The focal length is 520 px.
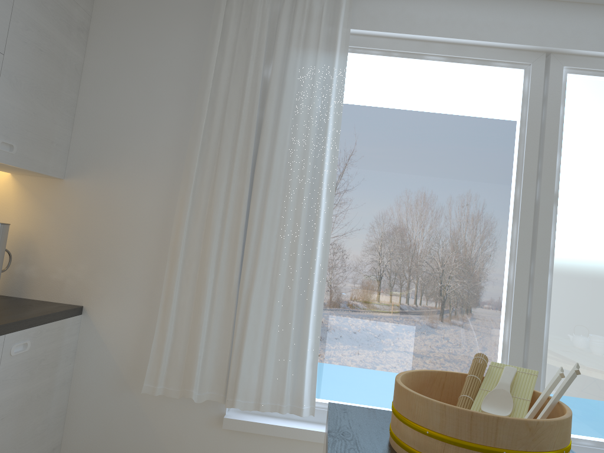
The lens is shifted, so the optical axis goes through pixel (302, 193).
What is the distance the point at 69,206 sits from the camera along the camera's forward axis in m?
2.59

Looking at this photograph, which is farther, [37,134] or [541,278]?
[541,278]

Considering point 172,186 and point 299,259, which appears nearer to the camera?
point 299,259

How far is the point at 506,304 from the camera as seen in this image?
8.19 ft

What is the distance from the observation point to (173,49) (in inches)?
104

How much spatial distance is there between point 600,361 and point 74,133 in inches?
109

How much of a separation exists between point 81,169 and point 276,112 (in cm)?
102

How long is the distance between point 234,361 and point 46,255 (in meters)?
1.08

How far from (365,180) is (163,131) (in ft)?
3.42

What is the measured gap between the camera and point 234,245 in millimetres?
2445

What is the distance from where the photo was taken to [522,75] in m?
2.63

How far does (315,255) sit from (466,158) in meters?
0.90

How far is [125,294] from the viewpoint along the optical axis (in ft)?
8.29

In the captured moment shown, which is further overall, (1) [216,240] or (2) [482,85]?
(2) [482,85]

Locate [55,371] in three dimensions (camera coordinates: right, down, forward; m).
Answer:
(-1.10, 0.80, 2.34)

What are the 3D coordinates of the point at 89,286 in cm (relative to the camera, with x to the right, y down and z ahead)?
(-103, 45, 254)

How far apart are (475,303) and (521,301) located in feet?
0.70

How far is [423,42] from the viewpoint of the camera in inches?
104

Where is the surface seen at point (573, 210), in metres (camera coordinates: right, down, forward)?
(1.32, 0.08, 2.54)

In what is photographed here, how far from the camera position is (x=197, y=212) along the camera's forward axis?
8.16 feet

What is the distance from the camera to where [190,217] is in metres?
2.49
